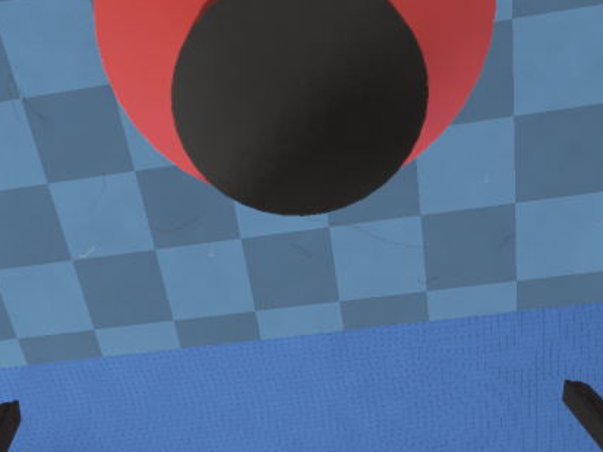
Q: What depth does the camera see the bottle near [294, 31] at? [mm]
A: 78 millimeters.
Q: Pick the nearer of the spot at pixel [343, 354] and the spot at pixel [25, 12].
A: The spot at pixel [25, 12].
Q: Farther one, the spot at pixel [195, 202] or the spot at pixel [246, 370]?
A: The spot at pixel [246, 370].
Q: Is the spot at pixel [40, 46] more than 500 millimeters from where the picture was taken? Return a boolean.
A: False
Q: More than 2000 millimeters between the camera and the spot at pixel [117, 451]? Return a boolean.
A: False
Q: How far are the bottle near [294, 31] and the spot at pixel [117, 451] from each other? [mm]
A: 1589 millimeters.
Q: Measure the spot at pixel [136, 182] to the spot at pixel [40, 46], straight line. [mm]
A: 56 millimeters.
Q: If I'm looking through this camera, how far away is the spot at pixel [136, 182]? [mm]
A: 239 millimeters.
